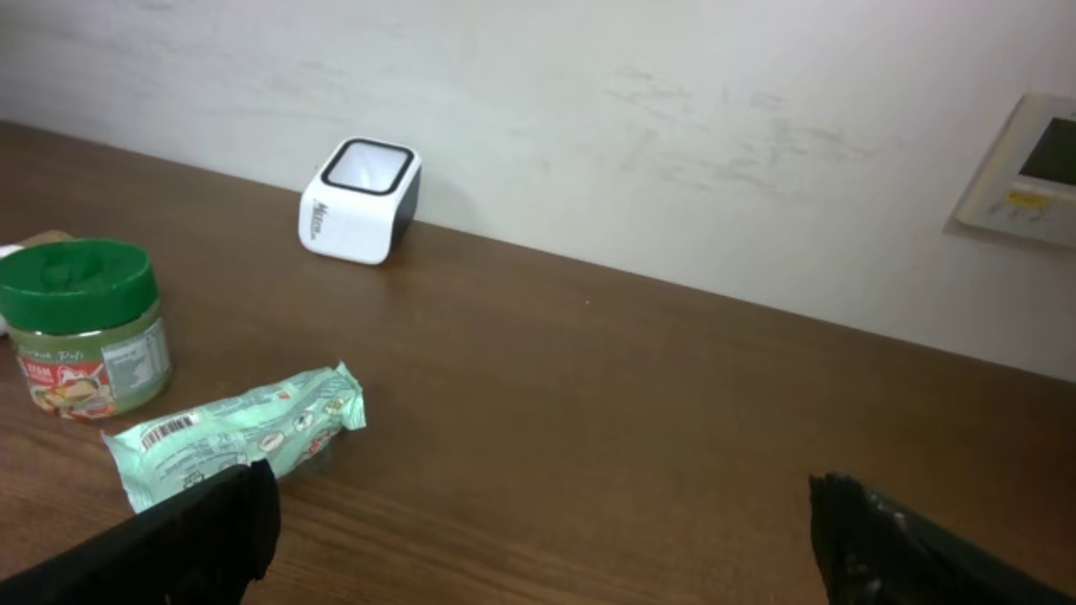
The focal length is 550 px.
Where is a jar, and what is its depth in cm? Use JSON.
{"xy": [79, 301], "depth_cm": 27.3}
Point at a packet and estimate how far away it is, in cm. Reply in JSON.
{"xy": [278, 422], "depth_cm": 28.7}
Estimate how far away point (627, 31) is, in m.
0.528
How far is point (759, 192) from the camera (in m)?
0.573
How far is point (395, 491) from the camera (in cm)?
30.4
